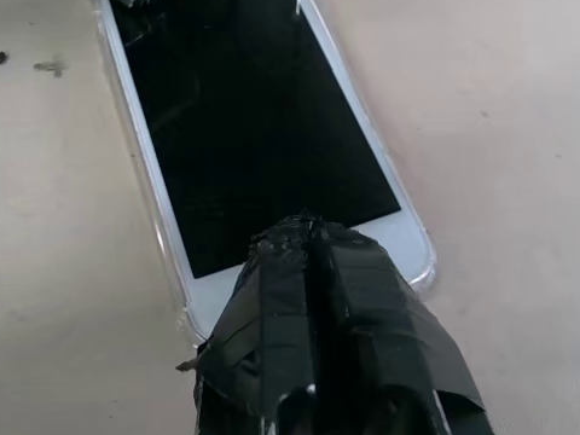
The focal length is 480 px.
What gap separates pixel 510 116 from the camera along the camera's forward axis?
0.395ft

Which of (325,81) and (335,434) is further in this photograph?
(325,81)

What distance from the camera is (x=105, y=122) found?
108mm

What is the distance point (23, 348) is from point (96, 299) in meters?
0.02

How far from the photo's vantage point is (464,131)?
0.384 ft

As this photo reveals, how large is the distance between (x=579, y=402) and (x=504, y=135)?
6.0cm

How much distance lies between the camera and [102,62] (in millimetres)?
112

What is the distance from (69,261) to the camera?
0.324 ft

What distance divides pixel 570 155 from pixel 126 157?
10.6 centimetres

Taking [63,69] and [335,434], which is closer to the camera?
[335,434]

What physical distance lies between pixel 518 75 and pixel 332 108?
4.9cm

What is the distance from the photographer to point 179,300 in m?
0.10

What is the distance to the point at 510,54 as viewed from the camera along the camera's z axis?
126 mm

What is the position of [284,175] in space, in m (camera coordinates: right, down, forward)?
(-0.001, -0.010, 0.110)

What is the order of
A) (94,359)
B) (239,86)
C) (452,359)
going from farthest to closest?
(239,86), (94,359), (452,359)

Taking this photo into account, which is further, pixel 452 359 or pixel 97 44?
pixel 97 44

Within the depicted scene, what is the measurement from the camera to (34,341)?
0.09 m

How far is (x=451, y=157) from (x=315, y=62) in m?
0.04

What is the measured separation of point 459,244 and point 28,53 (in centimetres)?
11.2

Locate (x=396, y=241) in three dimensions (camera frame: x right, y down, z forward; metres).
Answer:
(0.023, 0.005, 0.107)

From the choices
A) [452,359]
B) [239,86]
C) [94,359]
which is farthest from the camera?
[239,86]

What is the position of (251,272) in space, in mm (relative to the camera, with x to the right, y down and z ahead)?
(-6, 9, 78)

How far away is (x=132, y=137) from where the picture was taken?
0.356ft
